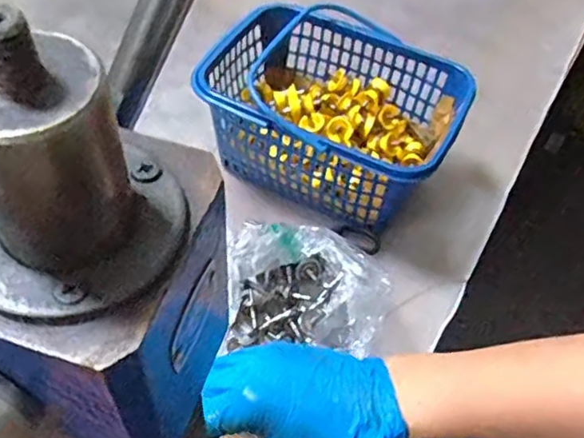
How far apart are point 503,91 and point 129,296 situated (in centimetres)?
74.5

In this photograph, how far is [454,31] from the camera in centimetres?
83.7

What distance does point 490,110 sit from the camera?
0.772 metres

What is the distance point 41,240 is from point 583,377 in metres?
0.301

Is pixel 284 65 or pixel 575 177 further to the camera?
pixel 575 177

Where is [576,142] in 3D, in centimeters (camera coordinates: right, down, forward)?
(72.3, -18.8, 161.8)

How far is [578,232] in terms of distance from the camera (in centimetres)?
151.0

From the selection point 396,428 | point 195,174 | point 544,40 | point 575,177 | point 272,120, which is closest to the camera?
point 195,174

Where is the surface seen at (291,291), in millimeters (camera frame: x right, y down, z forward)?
(-2, 66, 544)

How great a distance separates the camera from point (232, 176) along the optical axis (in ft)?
2.088

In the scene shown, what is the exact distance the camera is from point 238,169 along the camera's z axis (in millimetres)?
633

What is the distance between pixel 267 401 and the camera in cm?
32.5

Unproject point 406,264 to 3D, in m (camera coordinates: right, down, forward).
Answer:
(0.111, 0.046, 0.600)

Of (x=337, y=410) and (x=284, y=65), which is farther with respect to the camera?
(x=284, y=65)

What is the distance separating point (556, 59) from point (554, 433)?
63.5 centimetres

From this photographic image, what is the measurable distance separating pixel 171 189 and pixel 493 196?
1.903 feet

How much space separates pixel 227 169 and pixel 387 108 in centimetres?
18.0

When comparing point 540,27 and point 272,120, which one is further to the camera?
point 540,27

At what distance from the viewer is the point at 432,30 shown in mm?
844

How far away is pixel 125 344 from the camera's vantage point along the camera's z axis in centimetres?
12.6

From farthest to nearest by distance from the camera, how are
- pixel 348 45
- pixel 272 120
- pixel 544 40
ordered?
pixel 544 40
pixel 348 45
pixel 272 120

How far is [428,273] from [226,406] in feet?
1.084

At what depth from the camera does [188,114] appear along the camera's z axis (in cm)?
68.9
